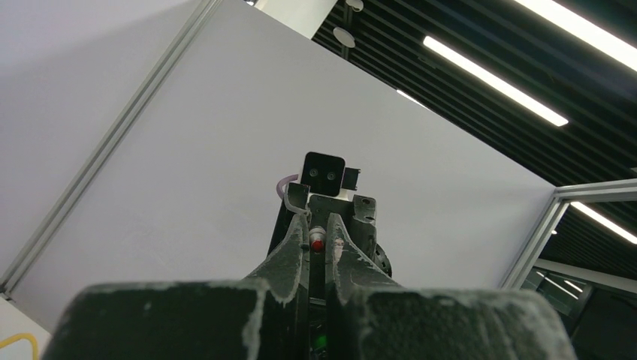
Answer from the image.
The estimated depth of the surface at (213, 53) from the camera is 34.1 inches.
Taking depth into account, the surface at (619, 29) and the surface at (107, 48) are 86.5 inches apart.
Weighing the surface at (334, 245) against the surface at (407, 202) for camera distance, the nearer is the surface at (334, 245).
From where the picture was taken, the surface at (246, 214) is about 32.2 inches away.
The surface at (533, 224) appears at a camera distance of 31.7 inches.
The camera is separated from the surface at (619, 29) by 62.8 inches.
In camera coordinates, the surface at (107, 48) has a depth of 31.3 inches.
